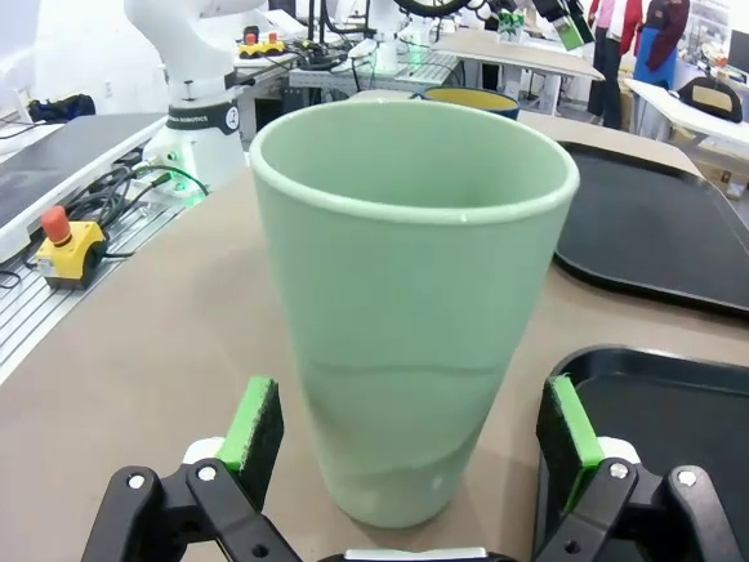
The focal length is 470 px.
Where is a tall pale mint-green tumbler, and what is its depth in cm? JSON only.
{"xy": [414, 214], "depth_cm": 8.6}
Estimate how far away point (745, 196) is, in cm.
310.8
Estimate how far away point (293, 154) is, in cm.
13.3
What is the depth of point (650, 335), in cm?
30.9
